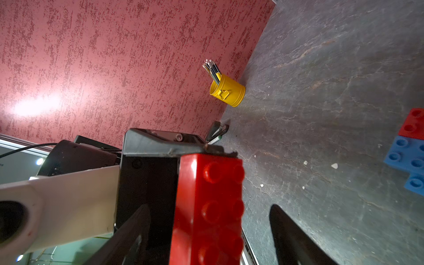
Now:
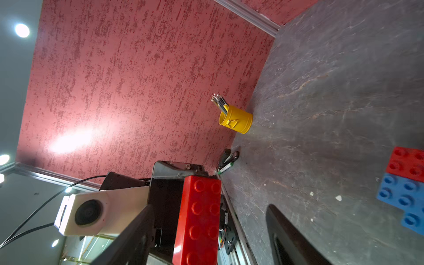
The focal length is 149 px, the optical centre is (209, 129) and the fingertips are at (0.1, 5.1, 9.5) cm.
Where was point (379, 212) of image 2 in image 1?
[377, 178]
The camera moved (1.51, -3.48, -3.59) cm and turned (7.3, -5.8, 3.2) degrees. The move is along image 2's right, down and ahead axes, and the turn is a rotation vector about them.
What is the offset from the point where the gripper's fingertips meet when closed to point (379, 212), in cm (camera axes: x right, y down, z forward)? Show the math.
Match in image 1: (377, 178)
Lens distortion: small
Corrected for the turn = (377, 178) rotated by (-7.3, 5.8, -3.2) degrees = (430, 197)
Shift in x = 430 − 379 = 51 px
Pixels from centre = 430 − 209 = 221 px
Depth = (focal length × move right − pixels from centre × move ahead) / shift = (149 × 1.51 − 221 × (-3.59)) / 51 = (224.99 − (-793.39)) / 51 = 1018.38 / 51 = 20.0 cm
Right of the camera ≈ 22.9 cm
Down from the camera ≈ 10.5 cm
From the fingertips = (right, down, depth) − fingertips = (22.9, 10.5, 20.0) − (0.1, 5.1, 9.5) = (22.8, 5.4, 10.5) cm
Between the fingers? no
